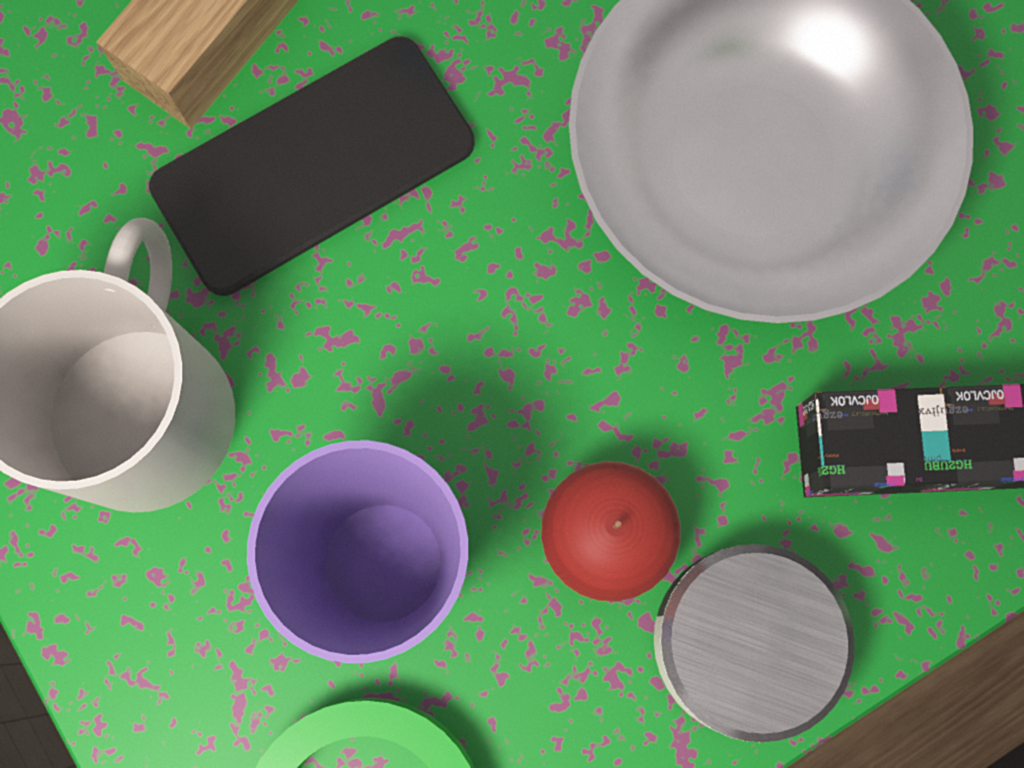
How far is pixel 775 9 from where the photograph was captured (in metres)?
0.61

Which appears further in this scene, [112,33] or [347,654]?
[112,33]

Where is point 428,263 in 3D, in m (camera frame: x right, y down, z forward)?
(-0.041, -0.059, 0.601)

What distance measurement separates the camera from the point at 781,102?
24.19 inches

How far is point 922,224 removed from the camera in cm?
57.2

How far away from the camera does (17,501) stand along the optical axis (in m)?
0.58

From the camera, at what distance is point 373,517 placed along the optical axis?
0.57 m

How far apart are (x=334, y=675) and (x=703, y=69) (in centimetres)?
34.6

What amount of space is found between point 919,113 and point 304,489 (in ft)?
1.13

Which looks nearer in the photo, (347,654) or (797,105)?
(347,654)

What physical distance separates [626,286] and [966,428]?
0.17 m

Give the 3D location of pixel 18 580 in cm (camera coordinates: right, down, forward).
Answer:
(-23.0, 9.2, 57.1)

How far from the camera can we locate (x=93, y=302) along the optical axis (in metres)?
0.54

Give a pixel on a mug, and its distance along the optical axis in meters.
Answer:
(109, 385), 0.585 meters

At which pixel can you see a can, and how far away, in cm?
[754, 643], 53.2 cm

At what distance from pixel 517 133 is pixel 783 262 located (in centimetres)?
14.7

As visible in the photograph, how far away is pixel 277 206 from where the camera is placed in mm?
598

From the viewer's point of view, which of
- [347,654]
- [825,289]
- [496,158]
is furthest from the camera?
[496,158]

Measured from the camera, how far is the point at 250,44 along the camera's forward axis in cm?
61.3
